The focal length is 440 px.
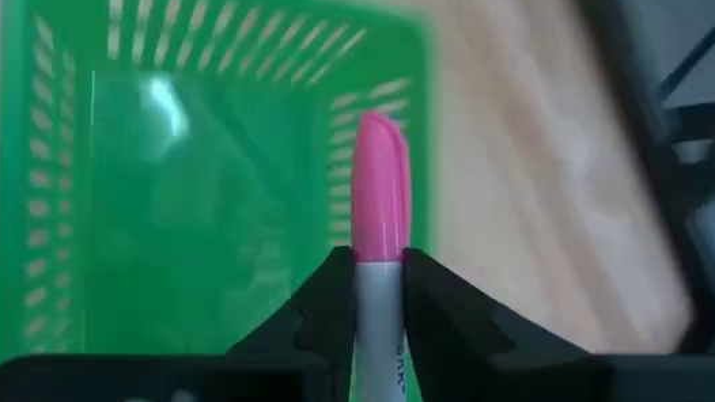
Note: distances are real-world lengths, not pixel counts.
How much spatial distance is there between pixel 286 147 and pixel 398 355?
0.103 metres

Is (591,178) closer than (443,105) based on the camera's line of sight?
No

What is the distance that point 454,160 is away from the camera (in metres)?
0.223

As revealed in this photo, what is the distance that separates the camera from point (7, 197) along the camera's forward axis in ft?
0.289

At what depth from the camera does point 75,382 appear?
1.38 inches

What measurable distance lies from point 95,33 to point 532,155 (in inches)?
8.64

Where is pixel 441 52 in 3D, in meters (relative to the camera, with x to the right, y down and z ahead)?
(0.041, -0.074, 0.219)

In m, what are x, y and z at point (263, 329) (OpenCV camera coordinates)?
(-0.014, 0.019, 0.066)

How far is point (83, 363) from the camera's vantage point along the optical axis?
0.035 metres

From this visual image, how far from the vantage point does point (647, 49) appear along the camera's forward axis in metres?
0.289

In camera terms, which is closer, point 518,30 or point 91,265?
point 91,265

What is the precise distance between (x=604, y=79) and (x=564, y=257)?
0.390 ft

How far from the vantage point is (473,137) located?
0.753 feet

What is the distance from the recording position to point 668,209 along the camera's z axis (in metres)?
0.312

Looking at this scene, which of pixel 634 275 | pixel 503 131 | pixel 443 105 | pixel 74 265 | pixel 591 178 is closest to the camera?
pixel 74 265

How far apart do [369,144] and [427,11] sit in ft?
0.458

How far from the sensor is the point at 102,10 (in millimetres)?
108

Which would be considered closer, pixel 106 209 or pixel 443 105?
pixel 106 209

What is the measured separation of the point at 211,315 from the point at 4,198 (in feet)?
0.287

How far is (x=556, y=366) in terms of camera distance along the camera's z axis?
0.045 meters

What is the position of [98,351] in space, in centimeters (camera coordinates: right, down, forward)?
(-8.6, 5.0, 14.3)

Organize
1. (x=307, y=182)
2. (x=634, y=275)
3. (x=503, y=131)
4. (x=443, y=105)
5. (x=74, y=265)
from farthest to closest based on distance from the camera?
(x=634, y=275), (x=503, y=131), (x=443, y=105), (x=307, y=182), (x=74, y=265)

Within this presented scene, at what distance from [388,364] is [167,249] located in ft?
0.312
